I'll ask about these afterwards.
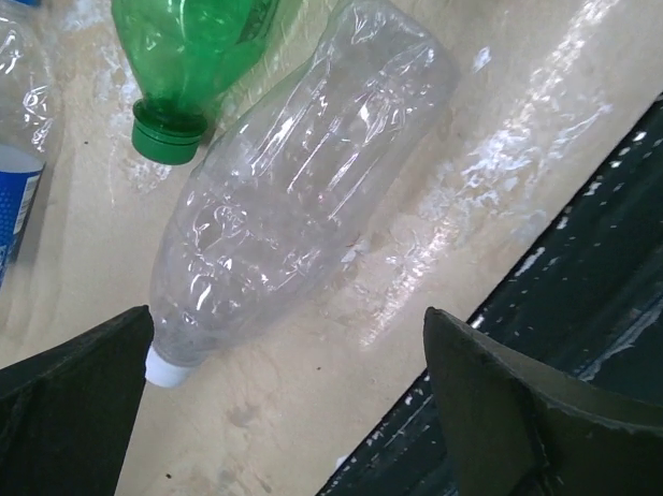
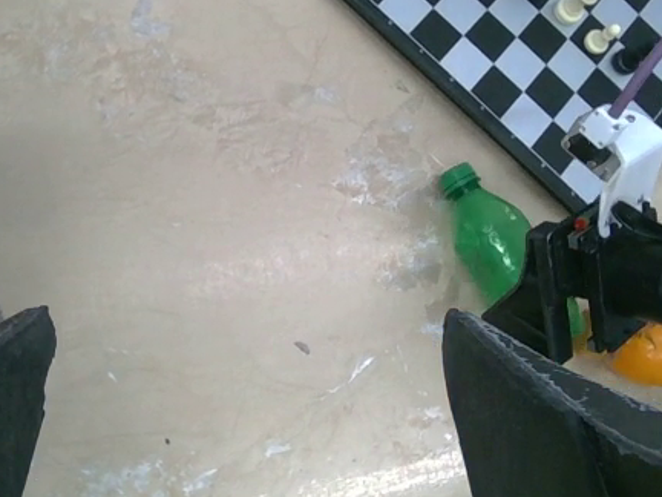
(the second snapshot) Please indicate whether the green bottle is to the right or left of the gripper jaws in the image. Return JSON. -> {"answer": "right"}
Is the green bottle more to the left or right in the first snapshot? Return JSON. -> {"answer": "left"}
